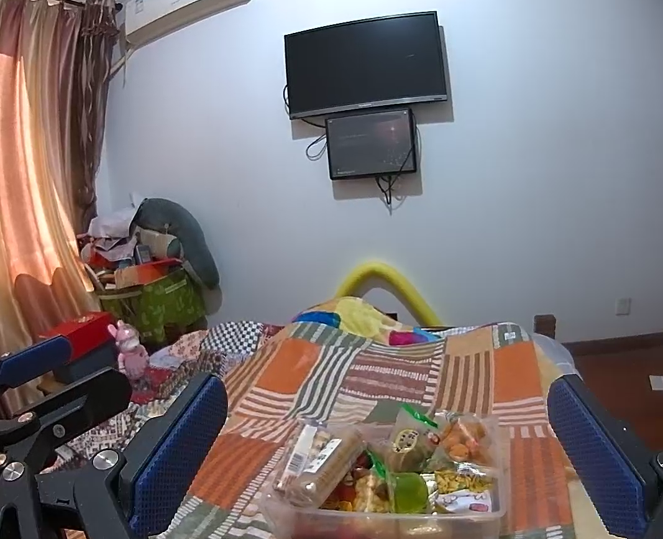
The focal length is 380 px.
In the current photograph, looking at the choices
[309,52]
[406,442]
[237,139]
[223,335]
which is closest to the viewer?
[406,442]

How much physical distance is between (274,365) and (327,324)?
0.680ft

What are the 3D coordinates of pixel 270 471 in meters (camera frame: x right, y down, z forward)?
(-0.101, 0.304, 0.524)

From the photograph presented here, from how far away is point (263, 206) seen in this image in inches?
74.92

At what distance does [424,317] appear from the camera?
178.7 cm

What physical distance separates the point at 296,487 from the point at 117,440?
0.723m

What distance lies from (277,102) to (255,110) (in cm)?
12.4

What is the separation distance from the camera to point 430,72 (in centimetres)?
146.4

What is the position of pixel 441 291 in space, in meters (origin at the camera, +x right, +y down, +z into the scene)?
(0.515, 0.103, 1.757)

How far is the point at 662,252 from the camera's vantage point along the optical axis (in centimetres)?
138.2

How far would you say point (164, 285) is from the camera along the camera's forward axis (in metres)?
1.801

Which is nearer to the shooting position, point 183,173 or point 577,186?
point 577,186

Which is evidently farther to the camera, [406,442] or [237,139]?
[237,139]

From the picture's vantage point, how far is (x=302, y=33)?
156.4 cm

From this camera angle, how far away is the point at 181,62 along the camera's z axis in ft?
6.060

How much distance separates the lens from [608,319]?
1.550 m

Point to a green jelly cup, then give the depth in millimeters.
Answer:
(409, 492), 328 millimeters

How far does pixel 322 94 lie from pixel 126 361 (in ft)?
4.441

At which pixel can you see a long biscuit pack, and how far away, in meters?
(329, 460), 0.373 meters

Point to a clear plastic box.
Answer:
[459, 529]
